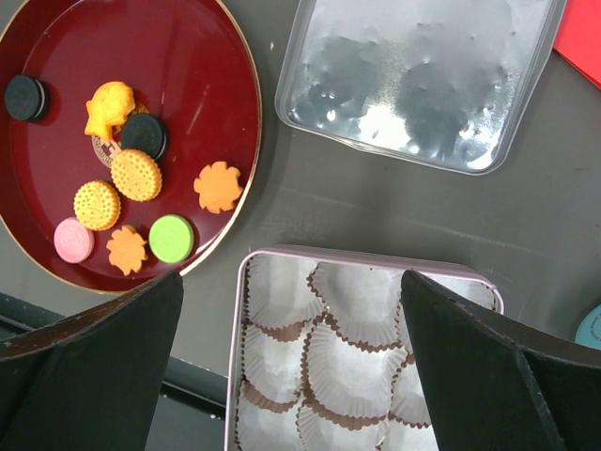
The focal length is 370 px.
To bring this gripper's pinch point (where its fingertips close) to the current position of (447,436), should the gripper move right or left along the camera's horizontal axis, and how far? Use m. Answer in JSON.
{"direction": "right", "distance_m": 0.046}

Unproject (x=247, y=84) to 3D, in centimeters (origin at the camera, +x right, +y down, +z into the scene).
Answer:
(-4.6, -12.4, 31.6)

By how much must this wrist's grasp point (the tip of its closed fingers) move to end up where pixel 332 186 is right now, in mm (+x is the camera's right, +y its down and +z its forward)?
(31, -56, 162)

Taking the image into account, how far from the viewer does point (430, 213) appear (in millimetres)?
292

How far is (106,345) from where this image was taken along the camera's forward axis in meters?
0.089

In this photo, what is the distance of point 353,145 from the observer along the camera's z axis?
0.304 m

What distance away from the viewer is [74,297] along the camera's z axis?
1.254 ft

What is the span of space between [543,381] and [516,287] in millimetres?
247

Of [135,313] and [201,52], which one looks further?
[201,52]

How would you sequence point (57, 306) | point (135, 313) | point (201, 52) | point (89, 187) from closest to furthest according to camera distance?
1. point (135, 313)
2. point (201, 52)
3. point (89, 187)
4. point (57, 306)

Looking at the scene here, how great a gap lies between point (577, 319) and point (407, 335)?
12.8 cm

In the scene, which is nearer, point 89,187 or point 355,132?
point 355,132

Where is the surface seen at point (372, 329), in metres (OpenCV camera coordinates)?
(0.055, 0.076, 0.279)

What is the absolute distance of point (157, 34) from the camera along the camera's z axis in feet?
1.113

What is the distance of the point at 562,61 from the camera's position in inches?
10.41

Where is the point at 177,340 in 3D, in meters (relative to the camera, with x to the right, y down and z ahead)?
(-0.118, 0.108, 0.353)

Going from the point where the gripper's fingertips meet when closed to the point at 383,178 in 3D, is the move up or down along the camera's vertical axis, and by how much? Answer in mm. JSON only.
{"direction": "up", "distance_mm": 61}

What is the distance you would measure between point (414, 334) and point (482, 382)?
48 mm

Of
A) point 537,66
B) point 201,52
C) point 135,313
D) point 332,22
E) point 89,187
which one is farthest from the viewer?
point 89,187

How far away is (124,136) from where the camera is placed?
336 millimetres

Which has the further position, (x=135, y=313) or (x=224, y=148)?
(x=224, y=148)

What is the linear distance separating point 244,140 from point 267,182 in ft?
0.137

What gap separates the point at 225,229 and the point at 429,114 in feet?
0.612

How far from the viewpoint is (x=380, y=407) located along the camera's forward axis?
277 millimetres

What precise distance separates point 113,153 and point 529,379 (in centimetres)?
37.9

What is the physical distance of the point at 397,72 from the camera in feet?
0.948

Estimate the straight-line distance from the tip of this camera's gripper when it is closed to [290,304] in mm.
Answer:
158
